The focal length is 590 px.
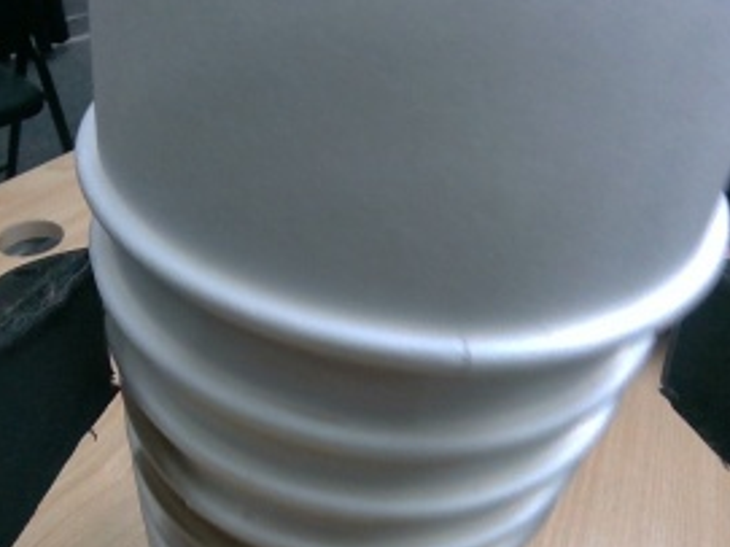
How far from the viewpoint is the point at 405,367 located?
5.1 centimetres

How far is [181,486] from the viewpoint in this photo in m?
0.074

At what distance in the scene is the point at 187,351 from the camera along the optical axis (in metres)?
0.060

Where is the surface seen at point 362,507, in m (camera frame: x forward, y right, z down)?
(0.065, 0.000, 0.026)

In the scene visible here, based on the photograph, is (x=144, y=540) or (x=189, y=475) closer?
(x=189, y=475)

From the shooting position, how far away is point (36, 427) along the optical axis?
0.234ft

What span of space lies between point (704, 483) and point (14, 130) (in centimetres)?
138.1

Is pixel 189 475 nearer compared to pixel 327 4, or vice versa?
pixel 327 4

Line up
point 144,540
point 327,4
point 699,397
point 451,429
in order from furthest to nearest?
point 144,540 > point 699,397 > point 451,429 > point 327,4

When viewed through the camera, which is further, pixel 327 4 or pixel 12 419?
pixel 12 419

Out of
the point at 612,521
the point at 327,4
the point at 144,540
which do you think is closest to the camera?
the point at 327,4

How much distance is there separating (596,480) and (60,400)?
13.19 inches

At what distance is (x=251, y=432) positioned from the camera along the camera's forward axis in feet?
0.202

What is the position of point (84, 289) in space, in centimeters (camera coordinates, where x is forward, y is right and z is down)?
(7.9, -3.9, 0.2)

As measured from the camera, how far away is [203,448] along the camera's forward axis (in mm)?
66

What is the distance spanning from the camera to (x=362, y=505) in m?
0.065

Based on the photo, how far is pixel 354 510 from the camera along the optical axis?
65 mm

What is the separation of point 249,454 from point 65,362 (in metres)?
0.030

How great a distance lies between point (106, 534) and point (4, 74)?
3.765ft

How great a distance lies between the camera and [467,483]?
2.59 inches

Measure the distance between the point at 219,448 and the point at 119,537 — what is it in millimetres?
263

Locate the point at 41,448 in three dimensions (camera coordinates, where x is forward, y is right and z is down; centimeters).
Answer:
(7.2, -4.1, 2.2)
